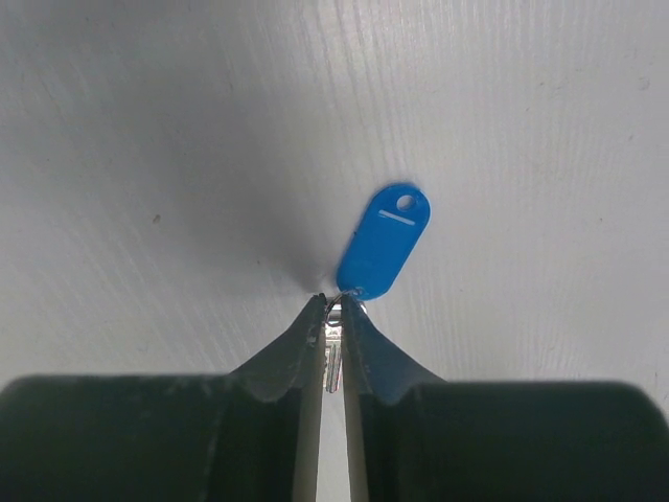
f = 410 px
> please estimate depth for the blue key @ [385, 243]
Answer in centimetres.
14.7cm
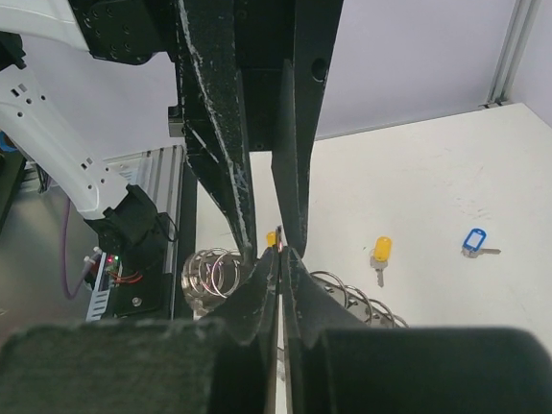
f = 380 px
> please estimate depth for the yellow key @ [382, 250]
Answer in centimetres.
56.3cm
